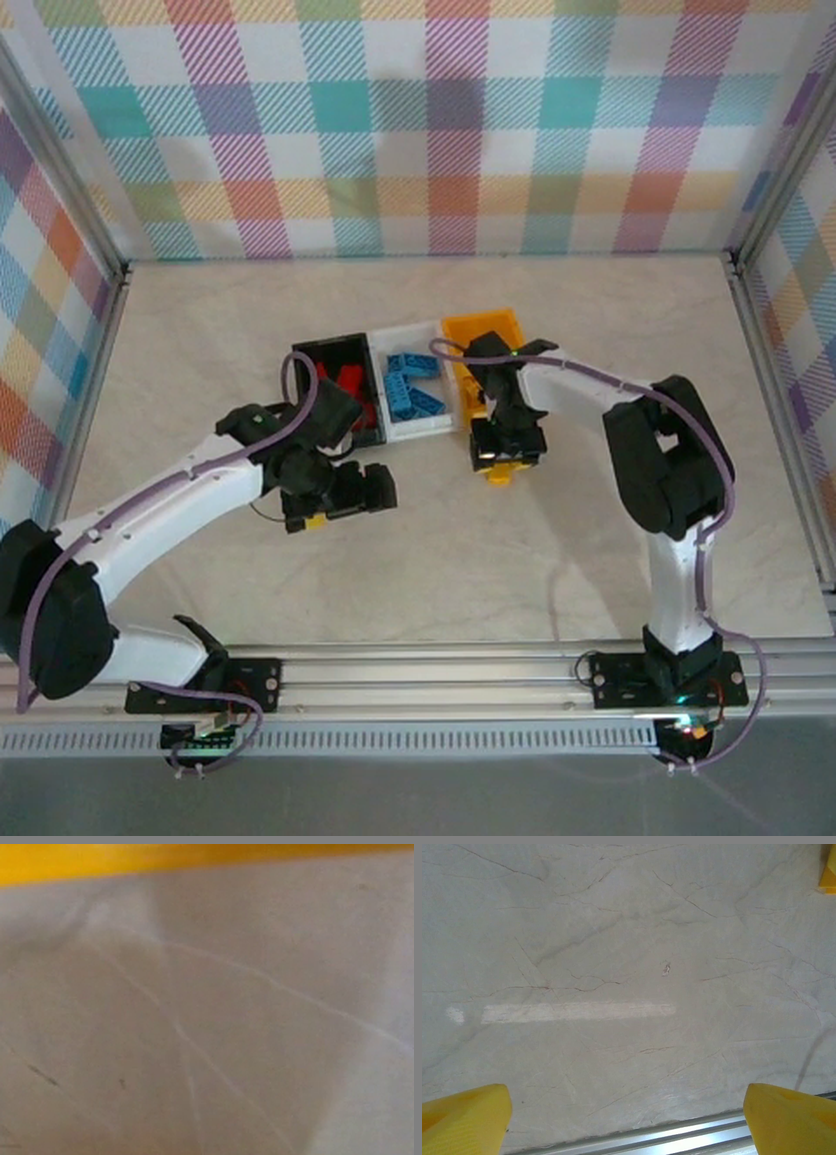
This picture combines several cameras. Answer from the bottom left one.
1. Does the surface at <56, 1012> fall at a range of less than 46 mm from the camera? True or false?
False.
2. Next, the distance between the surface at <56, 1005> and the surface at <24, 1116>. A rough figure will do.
19 mm.
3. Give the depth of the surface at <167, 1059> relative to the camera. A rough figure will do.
76 mm.
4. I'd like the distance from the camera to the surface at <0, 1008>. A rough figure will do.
71 mm.
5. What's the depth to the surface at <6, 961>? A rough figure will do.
69 mm.
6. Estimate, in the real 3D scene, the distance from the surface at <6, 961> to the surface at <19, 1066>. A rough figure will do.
16 mm.
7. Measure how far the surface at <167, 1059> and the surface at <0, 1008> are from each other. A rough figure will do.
24 mm.
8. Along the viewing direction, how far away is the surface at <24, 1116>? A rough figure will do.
78 mm.
